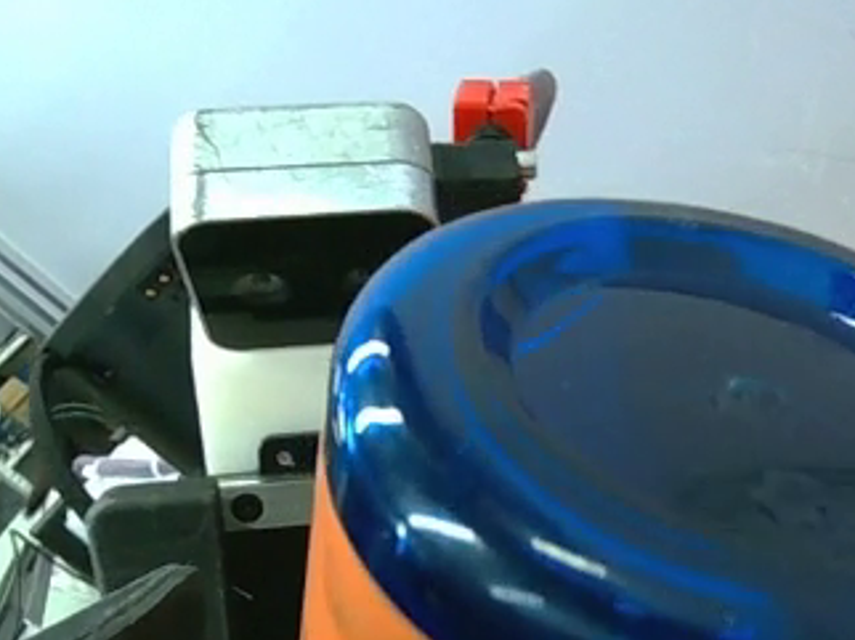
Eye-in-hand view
Distance from the fingertips to the bottle located at 731,577: 9 cm.
Straight-line range from the fingertips to the blue cap located at 726,497: 9 cm.
